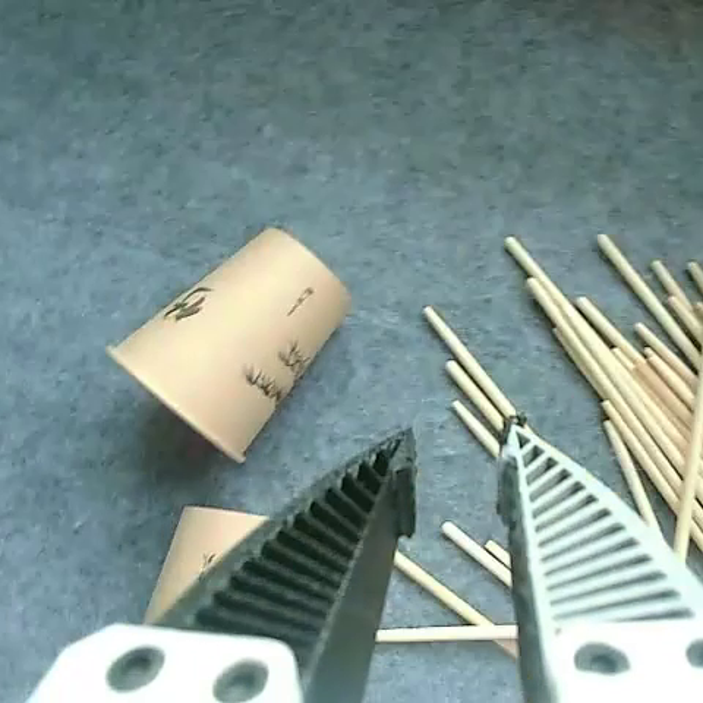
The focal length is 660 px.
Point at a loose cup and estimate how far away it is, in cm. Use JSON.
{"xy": [235, 339], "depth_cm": 26.3}
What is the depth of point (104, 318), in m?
0.331
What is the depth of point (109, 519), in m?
0.308
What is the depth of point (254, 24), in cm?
37.3
